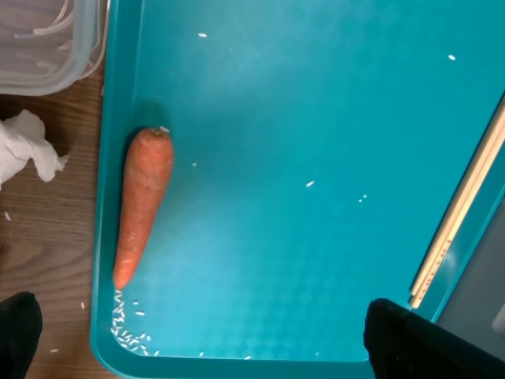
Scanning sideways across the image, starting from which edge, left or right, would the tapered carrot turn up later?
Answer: right
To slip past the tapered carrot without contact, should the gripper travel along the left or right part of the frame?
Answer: right
